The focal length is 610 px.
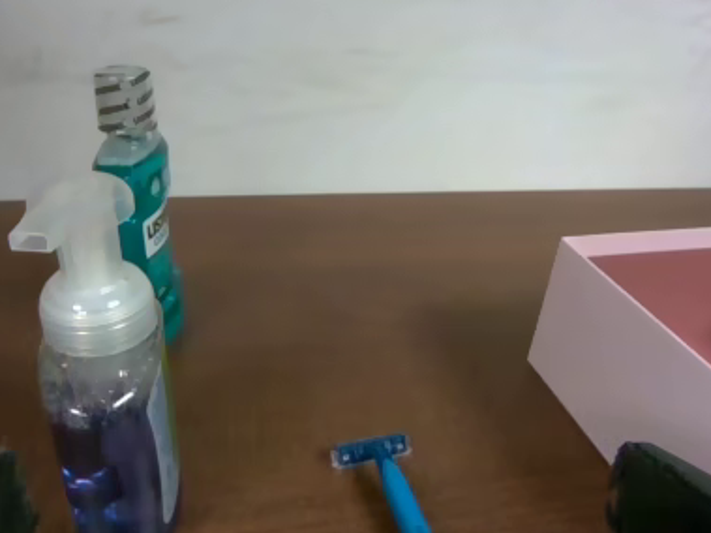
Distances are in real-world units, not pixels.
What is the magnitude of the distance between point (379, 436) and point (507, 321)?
157mm

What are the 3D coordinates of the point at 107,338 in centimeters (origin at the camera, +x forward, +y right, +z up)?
(20.8, -8.6, -2.5)

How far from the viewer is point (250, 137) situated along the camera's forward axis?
1.952 feet

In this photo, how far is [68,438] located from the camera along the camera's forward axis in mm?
216

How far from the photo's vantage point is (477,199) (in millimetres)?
649

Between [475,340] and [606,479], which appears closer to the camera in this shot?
[606,479]

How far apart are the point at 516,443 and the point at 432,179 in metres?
0.368

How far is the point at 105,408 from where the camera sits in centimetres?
21.4

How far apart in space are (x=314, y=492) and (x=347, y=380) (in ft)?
0.290

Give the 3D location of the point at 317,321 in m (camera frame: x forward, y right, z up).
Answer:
(0.432, -0.027, -0.039)

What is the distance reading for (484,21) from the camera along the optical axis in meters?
0.586

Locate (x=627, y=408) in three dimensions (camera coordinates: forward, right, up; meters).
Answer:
(0.320, 0.140, -0.073)

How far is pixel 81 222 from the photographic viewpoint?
19.5cm

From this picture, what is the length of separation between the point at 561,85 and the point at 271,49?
0.985ft

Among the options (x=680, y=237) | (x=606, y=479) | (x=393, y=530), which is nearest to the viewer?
(x=393, y=530)

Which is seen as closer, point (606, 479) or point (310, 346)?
point (606, 479)

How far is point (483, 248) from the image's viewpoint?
54.8cm

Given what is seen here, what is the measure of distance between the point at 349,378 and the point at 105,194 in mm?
215

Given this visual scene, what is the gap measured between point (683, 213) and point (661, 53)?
6.60 inches

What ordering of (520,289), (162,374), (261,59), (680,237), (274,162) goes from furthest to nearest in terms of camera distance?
(274,162) > (261,59) > (520,289) > (680,237) > (162,374)

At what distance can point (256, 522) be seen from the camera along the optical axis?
28.6 cm

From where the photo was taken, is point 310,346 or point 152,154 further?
point 310,346

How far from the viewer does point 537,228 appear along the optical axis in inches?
23.49
